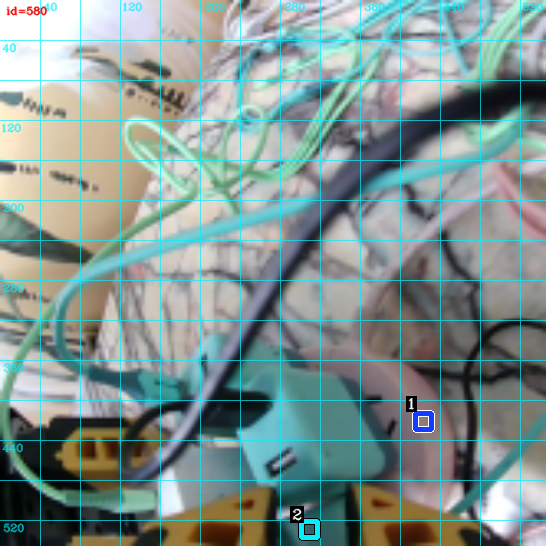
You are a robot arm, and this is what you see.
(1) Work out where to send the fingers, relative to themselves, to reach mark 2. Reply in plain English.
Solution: 4 millimetres left, 16 millimetres down and 11 millimetres back to reach mark 2.
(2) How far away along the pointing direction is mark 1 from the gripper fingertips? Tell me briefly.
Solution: About 26 millimetres, forward only.
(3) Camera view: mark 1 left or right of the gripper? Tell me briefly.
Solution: Mark 1? right.
